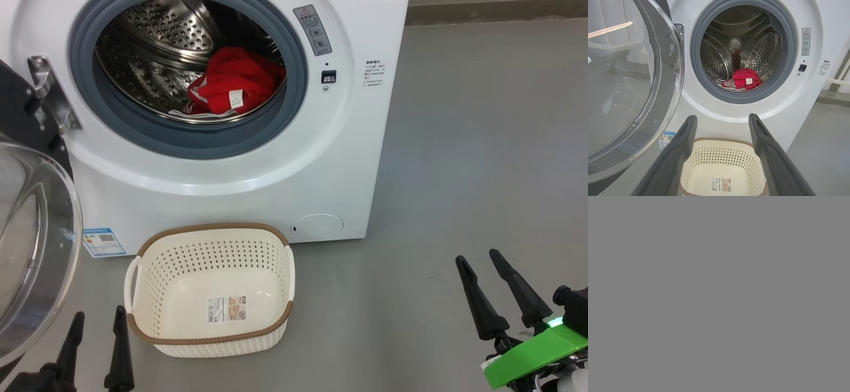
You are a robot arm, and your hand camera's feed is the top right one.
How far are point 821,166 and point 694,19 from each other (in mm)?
811

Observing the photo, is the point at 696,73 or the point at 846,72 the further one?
the point at 846,72

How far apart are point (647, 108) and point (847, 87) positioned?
1.654 m

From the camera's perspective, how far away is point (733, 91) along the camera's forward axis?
506mm

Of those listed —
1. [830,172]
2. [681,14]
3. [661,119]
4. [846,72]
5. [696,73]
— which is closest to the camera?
[661,119]

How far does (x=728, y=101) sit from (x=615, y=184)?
1.548ft

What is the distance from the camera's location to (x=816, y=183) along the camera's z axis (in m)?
0.518

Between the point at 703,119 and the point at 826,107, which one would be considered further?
the point at 826,107

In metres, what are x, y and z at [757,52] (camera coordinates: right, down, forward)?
(0.200, -0.237, 0.671)

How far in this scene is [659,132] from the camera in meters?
0.250

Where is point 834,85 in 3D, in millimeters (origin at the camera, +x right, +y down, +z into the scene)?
(1146, -127, 1218)

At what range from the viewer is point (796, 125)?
1.615ft

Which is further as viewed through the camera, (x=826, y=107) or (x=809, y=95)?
(x=826, y=107)

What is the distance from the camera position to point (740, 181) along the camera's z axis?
502mm

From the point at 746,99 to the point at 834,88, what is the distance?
1324 millimetres

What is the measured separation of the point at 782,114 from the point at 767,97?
0.279 ft

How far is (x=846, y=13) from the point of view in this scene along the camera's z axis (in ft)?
0.992

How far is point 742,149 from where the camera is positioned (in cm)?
52.3

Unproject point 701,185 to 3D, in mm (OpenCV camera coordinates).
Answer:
(-62, 313, 481)

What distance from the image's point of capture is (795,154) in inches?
25.43

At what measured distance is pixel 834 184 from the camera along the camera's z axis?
20.54 inches

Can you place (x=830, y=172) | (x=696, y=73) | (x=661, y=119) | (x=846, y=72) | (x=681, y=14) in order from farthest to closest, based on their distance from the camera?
1. (x=846, y=72)
2. (x=830, y=172)
3. (x=696, y=73)
4. (x=681, y=14)
5. (x=661, y=119)

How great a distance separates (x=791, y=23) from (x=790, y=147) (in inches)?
23.88
